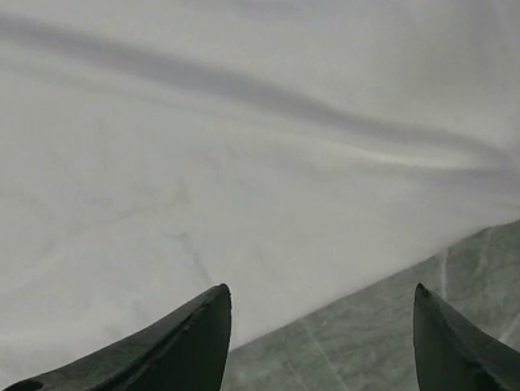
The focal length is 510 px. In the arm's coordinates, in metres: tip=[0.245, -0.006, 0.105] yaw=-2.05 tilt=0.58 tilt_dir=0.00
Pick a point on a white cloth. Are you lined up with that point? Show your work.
White cloth: pixel (163, 116)
Spot straight below the gripper: (388, 205)
Gap right in the image ~ -0.115 m
Gap up in the image ~ 0.038 m
Image right, in the arm's axes = (cos(yaw), sin(yaw)) = (cos(-2.05), sin(-2.05)) = (-0.461, -0.887)
Image up, in the arm's axes = (-sin(yaw), cos(yaw)) = (0.887, -0.461)
Move = gap right * image right + gap up * image up = -0.115 * (-0.461, -0.887) + 0.038 * (0.887, -0.461) = (0.087, 0.084) m
Goal = tip + move = (0.245, -0.006) + (0.087, 0.084) = (0.332, 0.078) m
Length of the move = sqrt(0.087**2 + 0.084**2) = 0.121 m
Lined up (within 0.02 m)? 0.121 >= 0.02, so no
